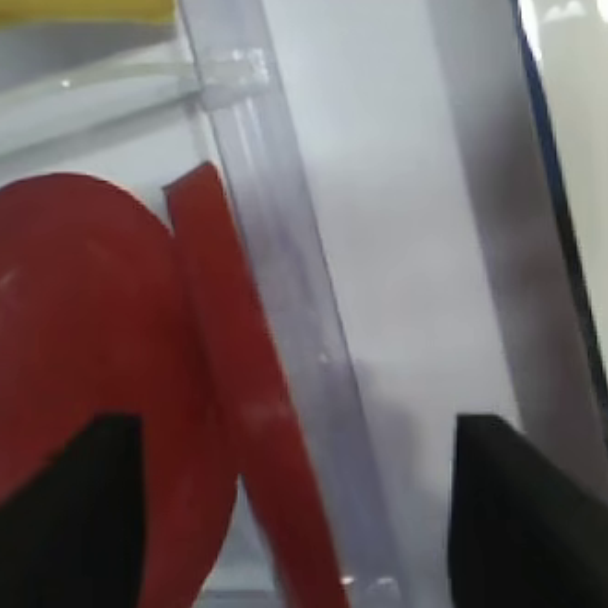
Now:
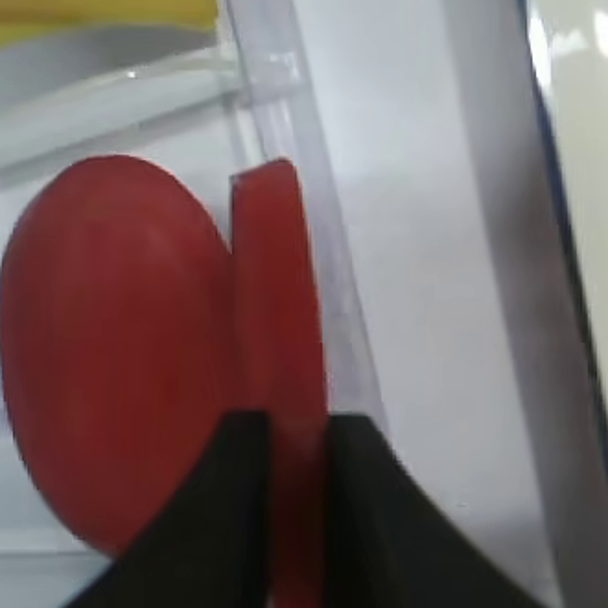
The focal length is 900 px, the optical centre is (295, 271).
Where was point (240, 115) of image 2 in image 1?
[203, 117]
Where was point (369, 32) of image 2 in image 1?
[342, 24]
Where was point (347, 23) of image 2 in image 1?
[317, 14]
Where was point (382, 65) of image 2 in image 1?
[357, 61]
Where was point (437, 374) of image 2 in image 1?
[423, 401]
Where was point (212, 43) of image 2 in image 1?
[171, 37]
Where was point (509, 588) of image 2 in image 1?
on the gripper
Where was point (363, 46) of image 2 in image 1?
[336, 41]
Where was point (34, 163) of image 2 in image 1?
out of view
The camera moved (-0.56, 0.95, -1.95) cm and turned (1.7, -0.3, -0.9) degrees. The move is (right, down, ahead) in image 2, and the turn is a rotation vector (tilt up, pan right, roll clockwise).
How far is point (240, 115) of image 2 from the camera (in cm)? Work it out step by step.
Match in image 1: (203, 117)
Lens distortion: small
Corrected for the turn = (203, 117) rotated by (-1.7, 0.3, 0.9) degrees = (210, 143)
Parallax in x = 210 − 240 = -30 px
Pixels from centre = 210 − 295 = -85 px
Depth = (focal length × move right − pixels from centre × move ahead) ÷ parallax = (900 × (-0.56) − (-85) × (-1.95)) ÷ (-30) = (-504 − 165.75) ÷ (-30) = -669.75 ÷ (-30) = 22.3 cm
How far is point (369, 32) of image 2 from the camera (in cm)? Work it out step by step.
Match in image 1: (342, 24)
Lens distortion: small
Corrected for the turn = (342, 24) rotated by (-1.7, 0.3, 0.9) degrees = (350, 53)
Parallax in y = 53 − 32 = 21 px
Pixels from centre = 53 − 271 = -218 px
Depth = (focal length × move down − pixels from centre × move ahead) ÷ parallax = (900 × 0.95 − (-218) × (-1.95)) ÷ 21 = (855 − 425.1) ÷ 21 = 429.9 ÷ 21 = 20.5 cm
